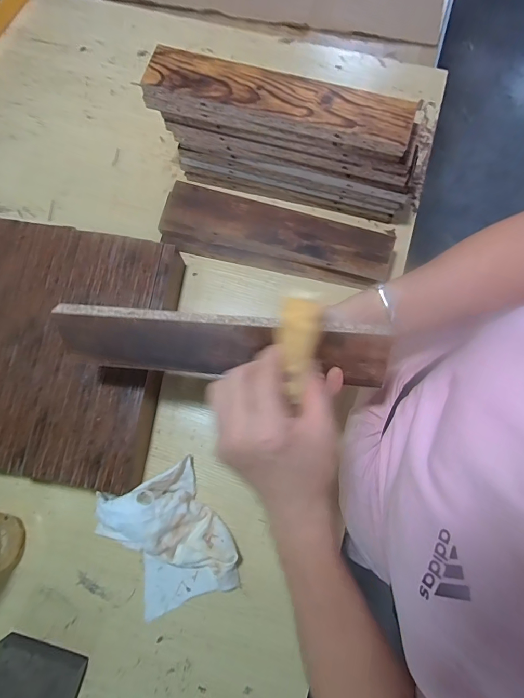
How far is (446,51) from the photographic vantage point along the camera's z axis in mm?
1685

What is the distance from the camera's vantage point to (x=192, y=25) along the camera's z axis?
66.0 cm

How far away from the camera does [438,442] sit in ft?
0.904

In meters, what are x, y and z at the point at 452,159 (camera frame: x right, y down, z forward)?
(0.765, -0.763, 1.546)

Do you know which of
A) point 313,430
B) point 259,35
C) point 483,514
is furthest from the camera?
point 259,35

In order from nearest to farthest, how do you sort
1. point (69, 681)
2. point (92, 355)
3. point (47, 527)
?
point (92, 355) < point (69, 681) < point (47, 527)

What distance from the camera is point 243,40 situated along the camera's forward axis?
0.648 metres

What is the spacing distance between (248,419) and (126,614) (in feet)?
1.184

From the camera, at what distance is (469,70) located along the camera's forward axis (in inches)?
65.82

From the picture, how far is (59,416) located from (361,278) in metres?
0.418

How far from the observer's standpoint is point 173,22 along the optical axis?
2.175ft

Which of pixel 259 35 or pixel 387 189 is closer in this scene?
pixel 387 189

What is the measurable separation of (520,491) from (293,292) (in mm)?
380

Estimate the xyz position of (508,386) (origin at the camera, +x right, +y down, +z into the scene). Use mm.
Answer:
(157, 24, 245)

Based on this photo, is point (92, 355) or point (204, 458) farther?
point (204, 458)

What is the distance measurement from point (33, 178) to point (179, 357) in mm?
439

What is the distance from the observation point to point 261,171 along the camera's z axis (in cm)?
52.5

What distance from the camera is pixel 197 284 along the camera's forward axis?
21.78 inches

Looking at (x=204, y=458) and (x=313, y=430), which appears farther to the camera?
(x=204, y=458)

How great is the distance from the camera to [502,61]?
172.1 cm

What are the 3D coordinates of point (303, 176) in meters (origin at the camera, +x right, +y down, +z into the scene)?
(0.055, -0.229, 0.511)

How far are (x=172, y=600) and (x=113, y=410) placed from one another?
237 millimetres

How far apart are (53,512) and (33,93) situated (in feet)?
2.141
